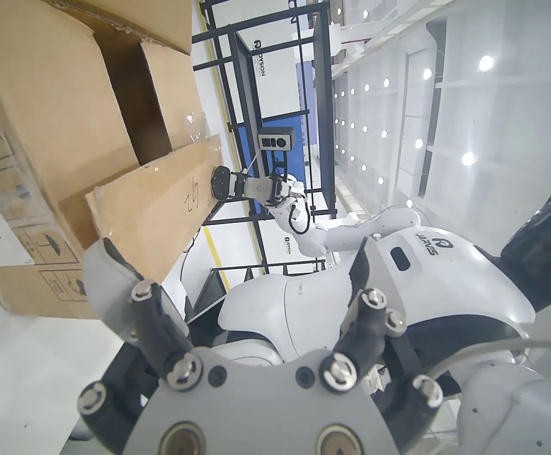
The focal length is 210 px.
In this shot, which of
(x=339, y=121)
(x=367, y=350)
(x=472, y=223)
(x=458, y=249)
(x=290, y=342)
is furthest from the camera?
(x=339, y=121)

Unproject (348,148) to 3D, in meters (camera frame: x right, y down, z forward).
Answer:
(2.439, -2.356, 5.836)

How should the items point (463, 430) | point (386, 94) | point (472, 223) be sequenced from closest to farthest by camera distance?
point (463, 430), point (472, 223), point (386, 94)

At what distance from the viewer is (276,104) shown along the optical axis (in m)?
2.745

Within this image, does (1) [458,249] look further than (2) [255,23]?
No

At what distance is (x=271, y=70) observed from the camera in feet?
8.290

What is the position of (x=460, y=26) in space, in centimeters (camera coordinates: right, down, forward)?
(316.8, -328.6, 280.3)

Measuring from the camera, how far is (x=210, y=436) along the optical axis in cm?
4.4

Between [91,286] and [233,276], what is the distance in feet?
7.962

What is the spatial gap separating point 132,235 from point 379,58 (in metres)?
6.297

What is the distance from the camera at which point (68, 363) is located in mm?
246

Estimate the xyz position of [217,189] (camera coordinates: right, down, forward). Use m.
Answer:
(-0.079, -0.072, 0.356)

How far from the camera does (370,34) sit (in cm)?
387.0

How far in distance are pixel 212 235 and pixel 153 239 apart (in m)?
1.971

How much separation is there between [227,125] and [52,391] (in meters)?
3.271

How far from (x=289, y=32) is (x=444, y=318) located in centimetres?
314.5

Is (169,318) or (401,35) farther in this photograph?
(401,35)

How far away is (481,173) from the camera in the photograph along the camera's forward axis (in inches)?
124.72

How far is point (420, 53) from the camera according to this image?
137.57 inches

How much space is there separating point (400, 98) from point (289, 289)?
5463mm

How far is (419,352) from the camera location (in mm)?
349

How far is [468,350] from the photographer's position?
293 millimetres

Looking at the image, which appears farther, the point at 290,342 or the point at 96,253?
the point at 290,342
